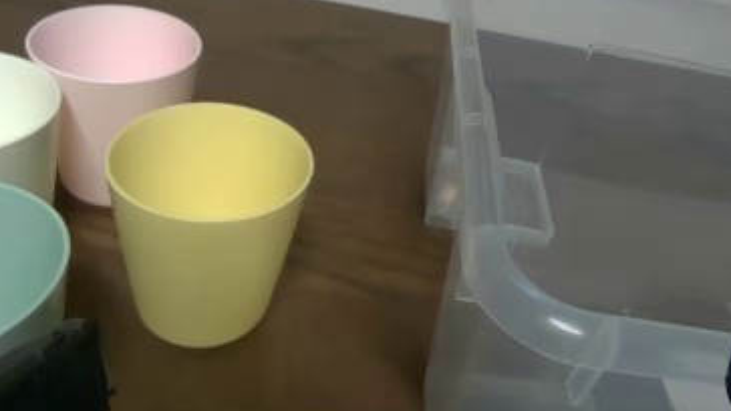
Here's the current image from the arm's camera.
> If you measured the yellow cup near (210,166) with a tape, what would you get along its longest side, in meters?
0.100 m
> Report the depth value at the yellow cup near (210,166). Answer in meters.
0.293 m
> How wide is the yellow cup near (210,166) from the gripper's point of view, in meters?
0.069 m
